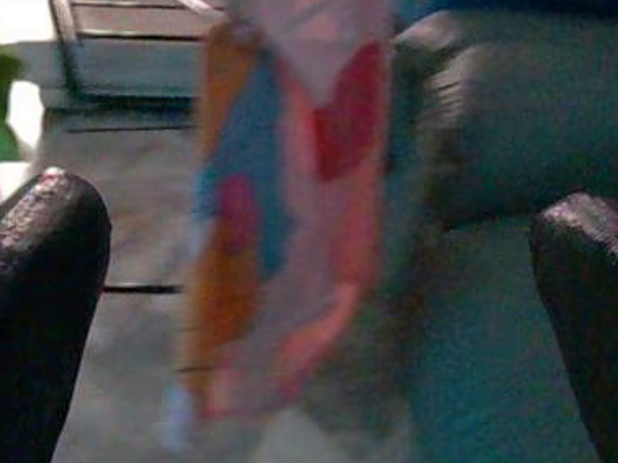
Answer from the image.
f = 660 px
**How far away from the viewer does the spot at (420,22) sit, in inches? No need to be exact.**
Roughly 37 in.

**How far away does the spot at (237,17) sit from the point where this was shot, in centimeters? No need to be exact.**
It's about 45 cm away.

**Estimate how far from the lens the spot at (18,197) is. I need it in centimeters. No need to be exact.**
9 cm.

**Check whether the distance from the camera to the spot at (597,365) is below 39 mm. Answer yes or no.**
no

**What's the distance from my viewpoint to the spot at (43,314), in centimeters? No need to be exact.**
About 7 cm.

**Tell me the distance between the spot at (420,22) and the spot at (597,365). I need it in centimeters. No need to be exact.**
91 cm or so.

